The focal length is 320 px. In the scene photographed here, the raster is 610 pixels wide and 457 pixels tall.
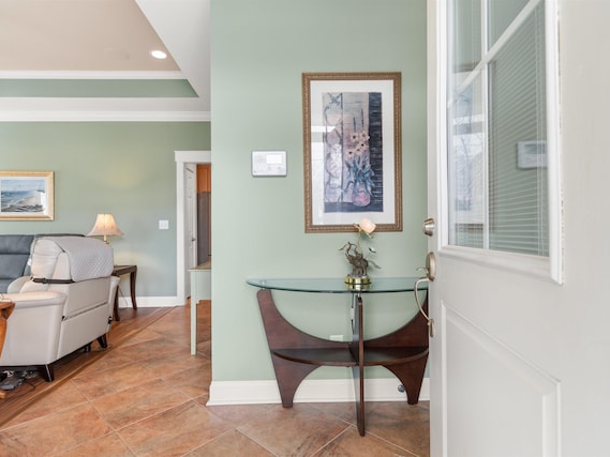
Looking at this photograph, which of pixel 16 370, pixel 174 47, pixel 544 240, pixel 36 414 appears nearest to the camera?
pixel 544 240

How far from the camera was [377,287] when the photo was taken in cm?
170

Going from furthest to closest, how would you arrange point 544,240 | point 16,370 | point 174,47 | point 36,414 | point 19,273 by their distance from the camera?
point 19,273 > point 174,47 > point 16,370 > point 36,414 > point 544,240

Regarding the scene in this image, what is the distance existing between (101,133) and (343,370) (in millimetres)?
4425

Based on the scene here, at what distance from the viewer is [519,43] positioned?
0.60 metres

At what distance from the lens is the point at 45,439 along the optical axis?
156 centimetres

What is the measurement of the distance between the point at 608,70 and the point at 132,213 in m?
4.84

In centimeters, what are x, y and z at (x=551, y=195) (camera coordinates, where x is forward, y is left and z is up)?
(47, -35, 5)

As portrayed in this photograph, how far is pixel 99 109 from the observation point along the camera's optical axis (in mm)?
4193

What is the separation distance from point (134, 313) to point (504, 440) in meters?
4.34

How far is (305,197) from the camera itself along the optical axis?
1.97m

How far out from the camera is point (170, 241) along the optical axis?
14.5 ft

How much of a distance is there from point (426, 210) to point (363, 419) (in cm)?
122

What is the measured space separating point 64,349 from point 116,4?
9.24ft

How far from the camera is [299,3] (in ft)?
6.40

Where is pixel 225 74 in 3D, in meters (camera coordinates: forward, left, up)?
(1.93, 0.49, 0.94)

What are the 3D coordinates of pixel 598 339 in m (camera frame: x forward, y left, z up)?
(0.38, -0.33, -0.13)

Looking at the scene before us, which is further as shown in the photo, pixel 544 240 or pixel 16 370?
pixel 16 370

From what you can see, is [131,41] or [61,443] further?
[131,41]

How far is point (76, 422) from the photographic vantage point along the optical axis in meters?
1.70

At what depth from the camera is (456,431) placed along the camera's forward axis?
2.63 ft

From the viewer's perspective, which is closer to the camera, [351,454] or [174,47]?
[351,454]

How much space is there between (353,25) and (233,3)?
0.74 m
